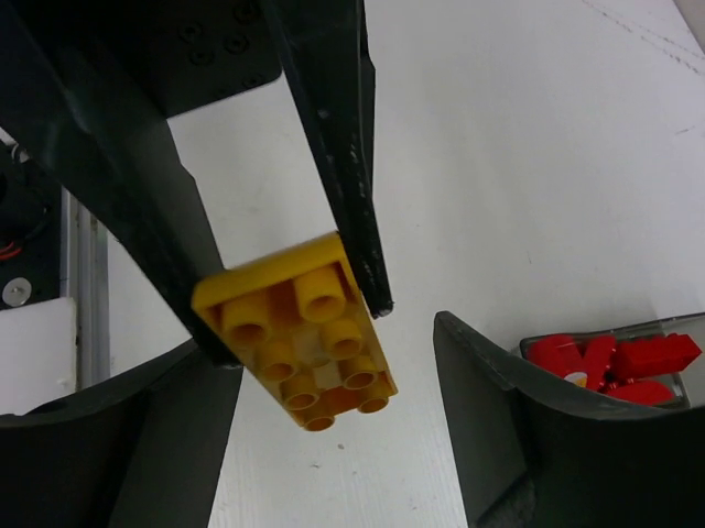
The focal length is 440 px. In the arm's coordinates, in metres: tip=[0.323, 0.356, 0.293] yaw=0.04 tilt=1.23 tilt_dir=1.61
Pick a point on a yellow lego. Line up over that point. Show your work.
Yellow lego: pixel (288, 310)
Where the gripper would land: (339, 323)
Error right in the image ≈ -0.008 m
Error up in the image ≈ -0.010 m, after correcting for the viewing angle (in raw pixels, the point is above the landing spot)
Image right, in the arm's axes = (cos(yaw), sin(yaw)) = (cos(0.04), sin(0.04)) = (0.999, 0.040)
Image up, in the arm's axes = (-sin(yaw), cos(yaw)) = (-0.040, 0.999)
Move = error right × image right + error up × image up = -0.008 × (0.999, 0.040) + (-0.010) × (-0.040, 0.999) = (-0.008, -0.010) m
Target = tip + move = (0.323, 0.356) + (-0.008, -0.010) = (0.315, 0.346) m
Distance to move = √((-0.008)² + (-0.010)²) = 0.013 m
Lined up already (within 0.02 m)? 0.013 < 0.02, so yes
